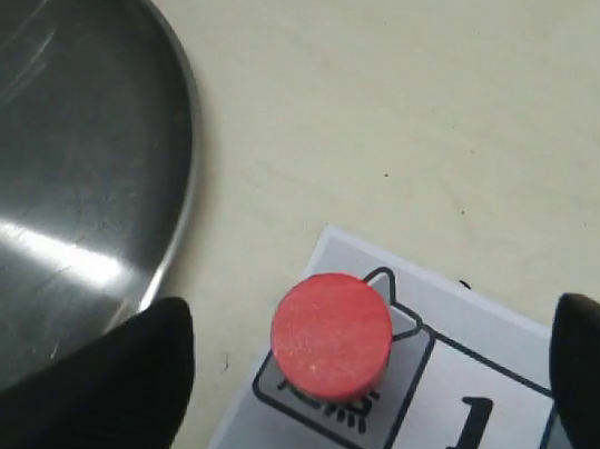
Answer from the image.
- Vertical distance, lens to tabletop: 208 millimetres
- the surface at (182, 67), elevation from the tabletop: 15 millimetres
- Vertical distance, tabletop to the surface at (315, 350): 55 millimetres
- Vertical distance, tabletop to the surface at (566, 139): 0 millimetres
